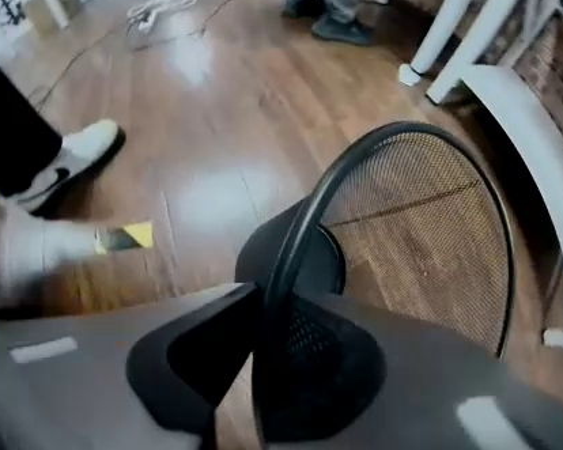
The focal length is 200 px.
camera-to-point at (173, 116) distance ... 0.441 m
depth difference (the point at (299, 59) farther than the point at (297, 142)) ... 0.070 m
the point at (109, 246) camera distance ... 0.365 m
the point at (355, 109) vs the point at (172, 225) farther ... The point at (355, 109)
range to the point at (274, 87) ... 0.491 m
